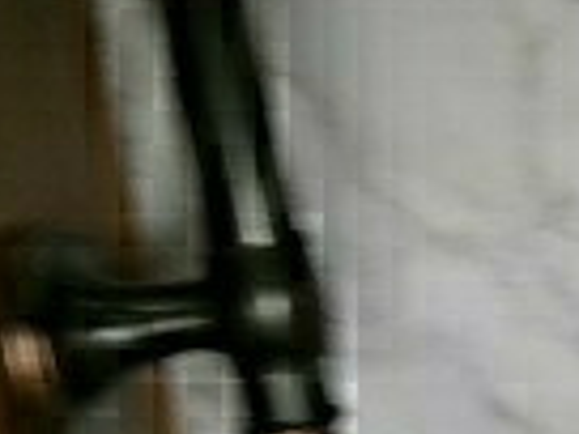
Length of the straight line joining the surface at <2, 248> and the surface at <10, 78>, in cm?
4.5 cm
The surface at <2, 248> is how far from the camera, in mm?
280 mm
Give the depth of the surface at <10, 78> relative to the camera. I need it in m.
0.303 m
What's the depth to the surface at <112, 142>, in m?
0.367 m
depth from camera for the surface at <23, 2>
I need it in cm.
32.0 cm
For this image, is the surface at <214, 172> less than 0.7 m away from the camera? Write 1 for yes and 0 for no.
1
